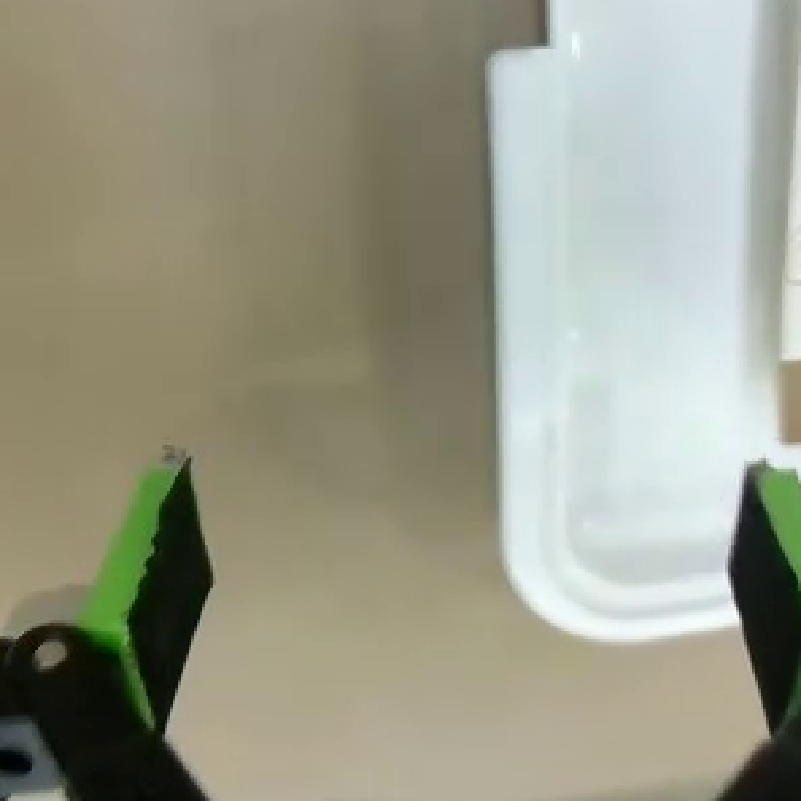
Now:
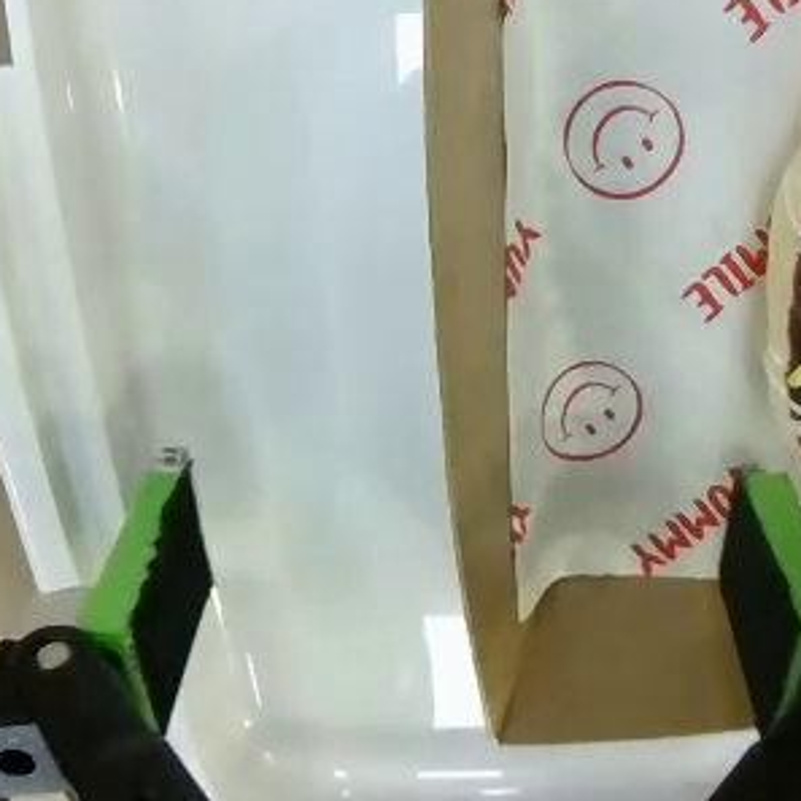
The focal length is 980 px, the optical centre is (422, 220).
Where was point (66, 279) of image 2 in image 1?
[551, 175]
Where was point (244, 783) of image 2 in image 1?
[569, 546]
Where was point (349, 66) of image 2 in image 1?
[706, 57]
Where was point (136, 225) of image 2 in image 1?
[581, 145]
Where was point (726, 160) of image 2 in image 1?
out of view
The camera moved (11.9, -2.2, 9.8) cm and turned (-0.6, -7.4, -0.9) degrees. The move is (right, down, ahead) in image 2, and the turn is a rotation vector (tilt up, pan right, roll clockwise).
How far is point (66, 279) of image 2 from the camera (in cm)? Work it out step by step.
Same point in image 1: (551, 175)
Lens distortion: too large to triangulate
Depth by eye ≈ 14.3 cm
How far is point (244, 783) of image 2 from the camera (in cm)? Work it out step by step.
Same point in image 1: (569, 546)
Lens distortion: too large to triangulate
Depth by eye ≈ 18.0 cm
